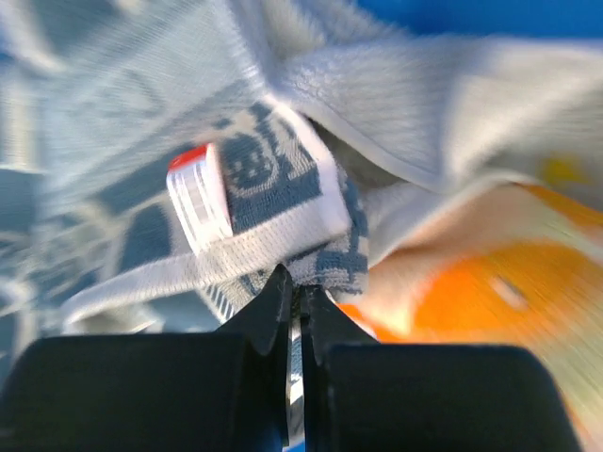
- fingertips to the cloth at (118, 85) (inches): 4
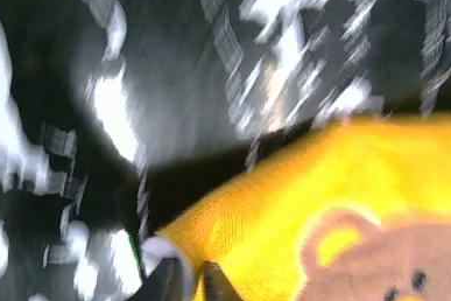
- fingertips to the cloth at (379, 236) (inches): 3
